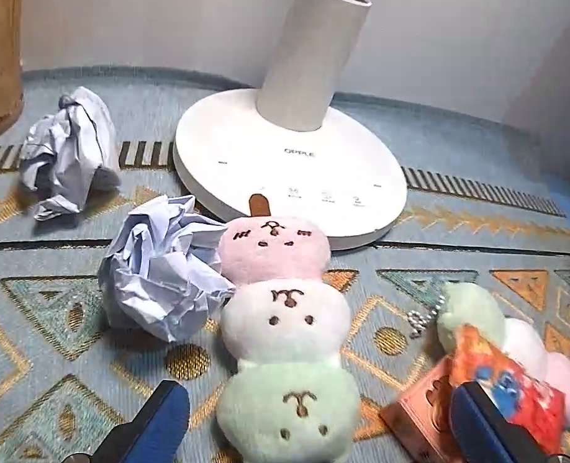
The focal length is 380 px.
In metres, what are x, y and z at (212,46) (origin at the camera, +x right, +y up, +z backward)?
(-0.060, 0.151, -0.281)

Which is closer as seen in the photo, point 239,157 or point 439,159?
point 239,157

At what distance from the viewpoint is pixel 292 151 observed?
24.4 cm

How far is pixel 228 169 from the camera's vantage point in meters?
0.214

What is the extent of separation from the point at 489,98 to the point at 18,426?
1.552 feet

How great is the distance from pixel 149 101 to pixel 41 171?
0.421 feet

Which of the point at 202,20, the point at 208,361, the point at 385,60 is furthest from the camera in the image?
the point at 385,60

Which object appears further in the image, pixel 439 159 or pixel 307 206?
pixel 439 159

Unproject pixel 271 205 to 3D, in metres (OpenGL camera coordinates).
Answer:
(-0.007, 0.014, -0.203)

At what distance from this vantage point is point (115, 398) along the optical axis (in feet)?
0.421

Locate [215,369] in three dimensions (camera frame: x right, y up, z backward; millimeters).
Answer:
(-29, -56, -149)

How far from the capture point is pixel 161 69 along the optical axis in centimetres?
28.5

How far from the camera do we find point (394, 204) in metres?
0.237

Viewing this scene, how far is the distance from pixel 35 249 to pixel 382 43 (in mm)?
307

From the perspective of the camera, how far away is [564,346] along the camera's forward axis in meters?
0.219

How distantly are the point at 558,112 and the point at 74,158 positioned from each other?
0.513 metres

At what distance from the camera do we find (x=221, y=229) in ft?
0.445

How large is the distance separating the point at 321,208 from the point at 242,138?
0.072 m

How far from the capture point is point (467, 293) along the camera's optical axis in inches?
6.96

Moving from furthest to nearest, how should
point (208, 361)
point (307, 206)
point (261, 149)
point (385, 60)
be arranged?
point (385, 60), point (261, 149), point (307, 206), point (208, 361)

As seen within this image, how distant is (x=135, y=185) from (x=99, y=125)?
4.7 centimetres

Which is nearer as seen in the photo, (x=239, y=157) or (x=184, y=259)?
(x=184, y=259)

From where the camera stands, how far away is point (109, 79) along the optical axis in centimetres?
27.1
